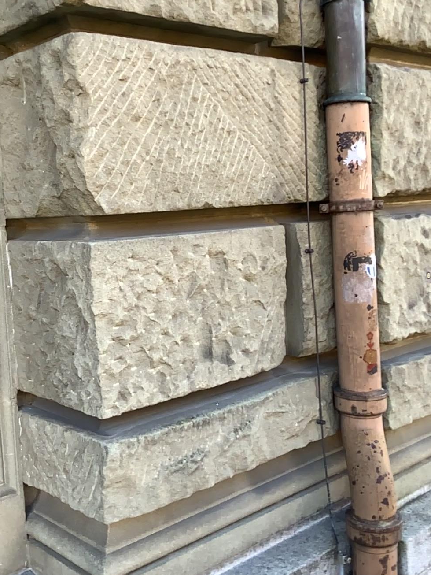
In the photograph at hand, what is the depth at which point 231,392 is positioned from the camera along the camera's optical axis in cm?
210

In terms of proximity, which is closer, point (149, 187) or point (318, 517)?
point (149, 187)

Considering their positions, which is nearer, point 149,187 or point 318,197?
point 149,187

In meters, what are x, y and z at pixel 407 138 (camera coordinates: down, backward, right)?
(-0.51, -2.36, 0.65)

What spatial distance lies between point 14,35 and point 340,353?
4.51ft

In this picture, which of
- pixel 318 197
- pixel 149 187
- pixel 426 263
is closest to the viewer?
pixel 149 187

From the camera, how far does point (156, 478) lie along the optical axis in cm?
185

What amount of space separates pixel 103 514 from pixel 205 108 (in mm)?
1115

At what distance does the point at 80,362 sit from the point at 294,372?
75 centimetres

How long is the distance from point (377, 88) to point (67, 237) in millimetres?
1156

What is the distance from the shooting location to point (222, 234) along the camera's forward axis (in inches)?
78.4

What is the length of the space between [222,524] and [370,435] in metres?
0.53

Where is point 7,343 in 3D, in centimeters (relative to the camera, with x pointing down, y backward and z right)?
(16, -204, -61)

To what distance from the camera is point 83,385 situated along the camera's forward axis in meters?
1.80

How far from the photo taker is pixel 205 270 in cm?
196

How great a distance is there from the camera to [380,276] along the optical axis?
7.56ft

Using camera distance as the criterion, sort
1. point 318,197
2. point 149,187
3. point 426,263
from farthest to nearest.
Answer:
point 426,263
point 318,197
point 149,187

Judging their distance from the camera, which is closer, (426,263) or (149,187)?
(149,187)

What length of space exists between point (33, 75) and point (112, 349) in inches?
30.3

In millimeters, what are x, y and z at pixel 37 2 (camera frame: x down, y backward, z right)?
(-737, -1764, -462)

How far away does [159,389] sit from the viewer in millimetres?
1871

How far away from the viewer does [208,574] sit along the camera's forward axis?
2.05 meters

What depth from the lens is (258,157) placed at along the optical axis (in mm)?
2077
